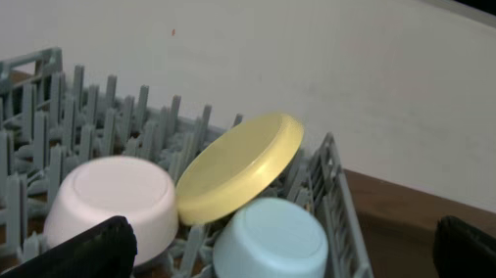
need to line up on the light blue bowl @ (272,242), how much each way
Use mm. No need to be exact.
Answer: 7 millimetres left, then 155 millimetres down
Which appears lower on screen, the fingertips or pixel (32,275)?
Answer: pixel (32,275)
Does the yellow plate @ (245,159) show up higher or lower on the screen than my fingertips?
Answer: higher
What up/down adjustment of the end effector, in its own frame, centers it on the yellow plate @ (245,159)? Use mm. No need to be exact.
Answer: 115 millimetres down
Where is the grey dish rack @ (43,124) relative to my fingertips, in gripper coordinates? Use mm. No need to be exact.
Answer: 273 millimetres left, then 91 millimetres down, then 254 millimetres forward
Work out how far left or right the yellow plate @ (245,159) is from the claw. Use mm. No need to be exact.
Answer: 37 millimetres left
